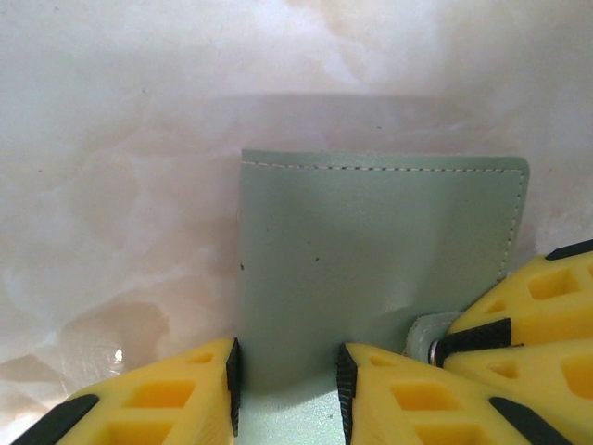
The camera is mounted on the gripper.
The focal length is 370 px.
Q1. Based on this photo, what's the distance between the surface at 475,74 and the surface at 199,62? Answer in a sentence.
A1. I'd say 7.4 cm.

Q2. Can you estimate how far the surface at 53,416 is from the surface at 91,74? Answer in a sentence.
A2. It comes to 6.4 cm.

Q3. Please compute the straight-line distance between the surface at 292,26 and the surface at 86,362. Answer in a sentence.
A3. I'd say 9.6 cm.

Q4. What's the depth of the surface at 475,74 in this frame? Answer in a sentence.
A4. The camera is 9.9 cm from the surface at 475,74.

Q5. Of the surface at 512,196 and the surface at 53,416, which is a longer way from the camera? Answer in a sentence.
A5. The surface at 512,196 lies farther out.

Q6. How far does the surface at 292,26 lie from the point of view of this shot? Tell me briefly.
A6. 8.3 cm.

Q7. How far away from the viewer does the surface at 199,62 sit? Answer in a sentence.
A7. Its depth is about 8.0 cm.

